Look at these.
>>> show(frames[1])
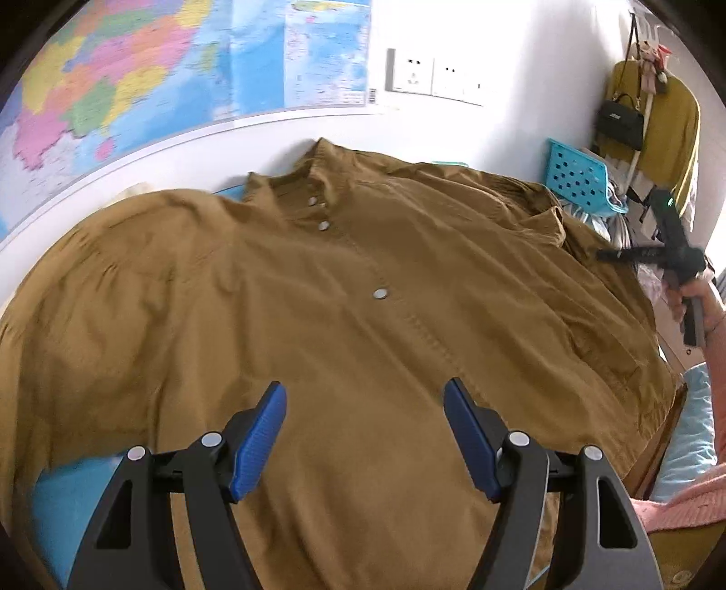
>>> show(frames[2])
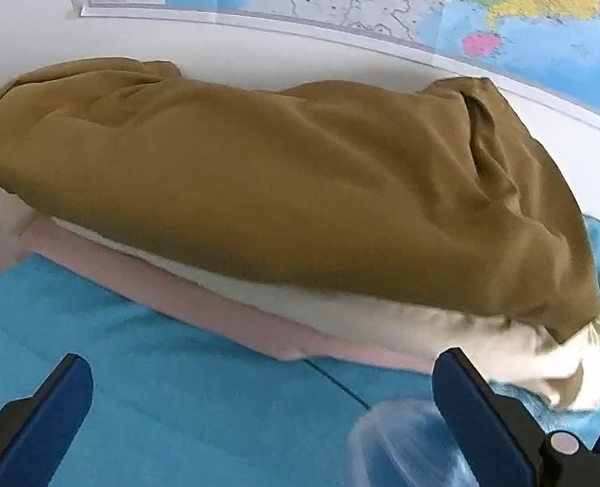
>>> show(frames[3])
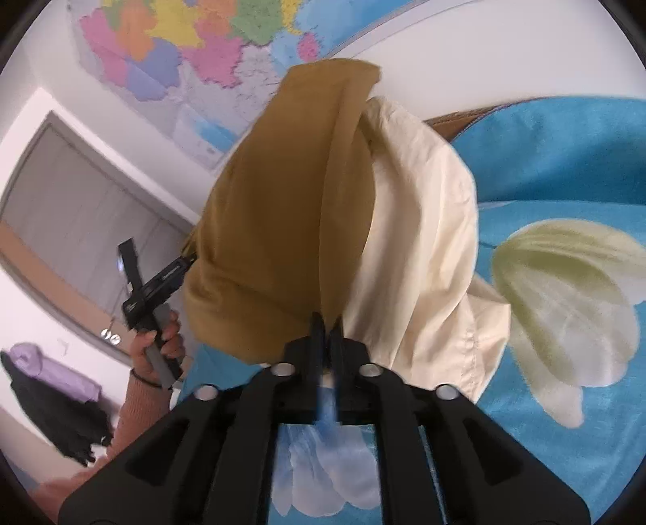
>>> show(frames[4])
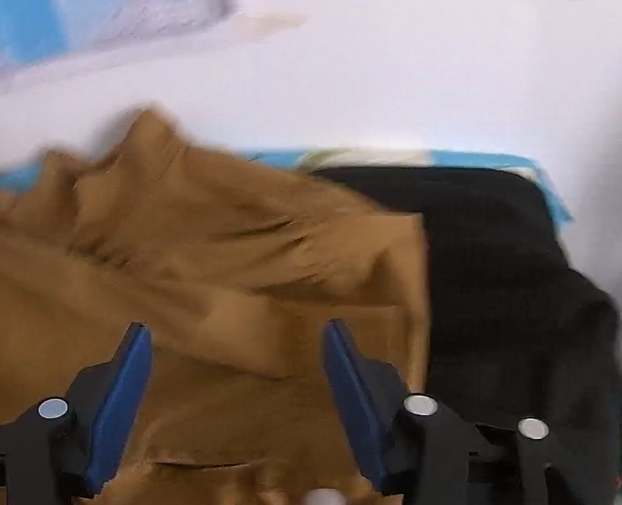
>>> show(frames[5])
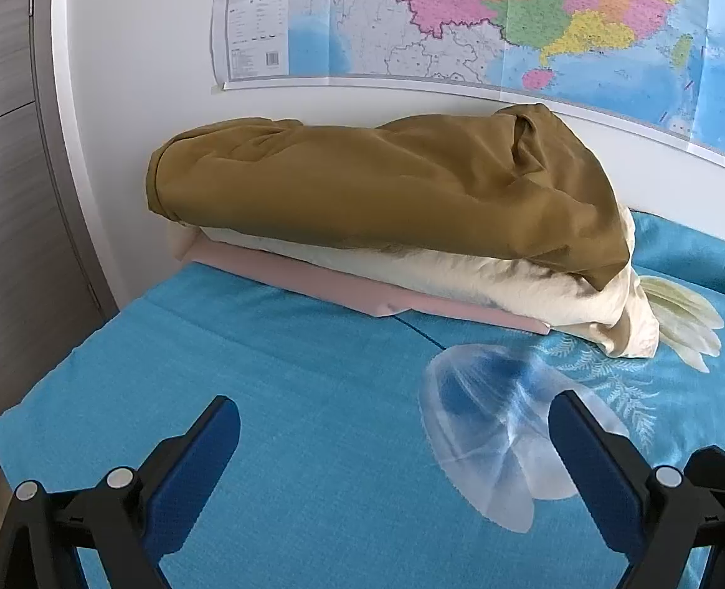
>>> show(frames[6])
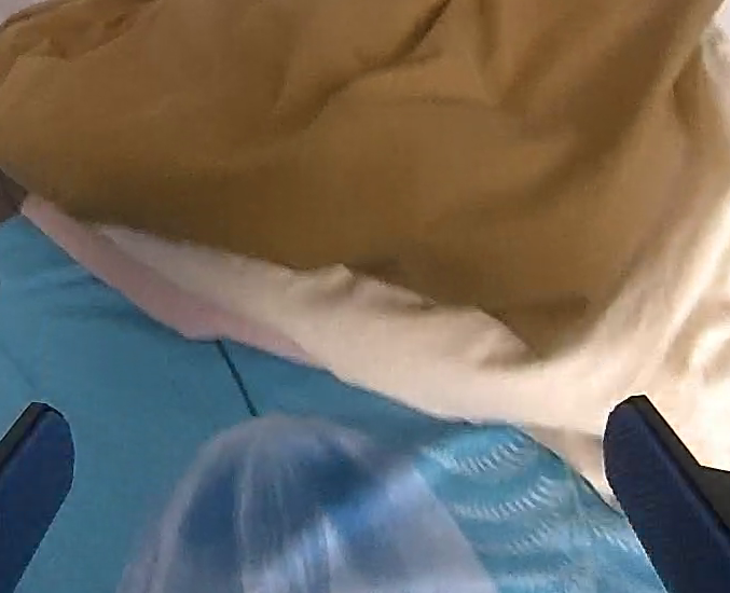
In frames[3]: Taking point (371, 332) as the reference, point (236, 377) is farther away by 0.16 m.
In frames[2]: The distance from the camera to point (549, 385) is 0.26 m.
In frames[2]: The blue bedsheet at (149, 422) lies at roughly 0.21 m from the camera.
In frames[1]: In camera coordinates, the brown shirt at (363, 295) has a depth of 0.25 m.
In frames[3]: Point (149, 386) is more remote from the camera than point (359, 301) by 0.16 m.
